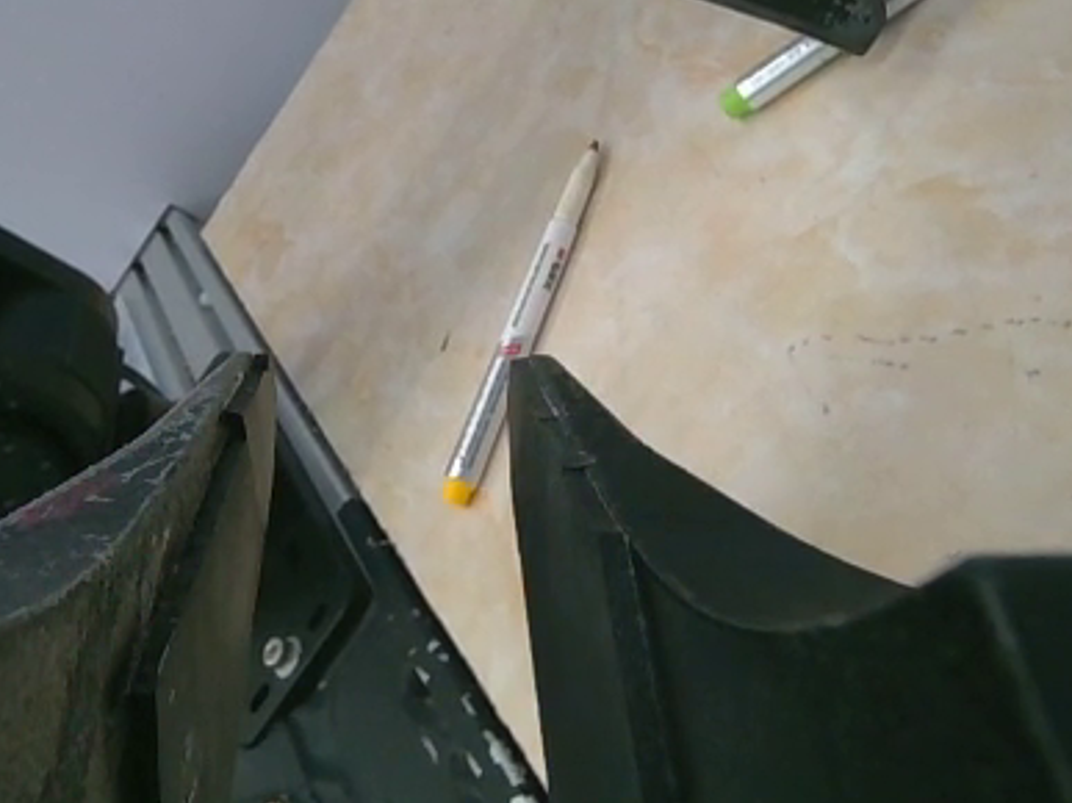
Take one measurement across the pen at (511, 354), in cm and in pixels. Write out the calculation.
True span ≈ 13.2 cm
Endpoints: (452, 503), (595, 143)
Apparent span = √((595 − 452)² + (503 − 143)²) = 387 px
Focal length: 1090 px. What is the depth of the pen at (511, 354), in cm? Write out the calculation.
Depth = focal length × true span ÷ apparent span = 1090 × 13.2 ÷ 387 = 37.2 cm
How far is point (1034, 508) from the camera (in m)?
0.214
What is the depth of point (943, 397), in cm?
24.0
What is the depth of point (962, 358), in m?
0.240
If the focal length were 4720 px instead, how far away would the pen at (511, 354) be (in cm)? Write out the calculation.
Depth = focal length × true span ÷ apparent span = 4720 × 13.2 ÷ 387 = 161.0 cm
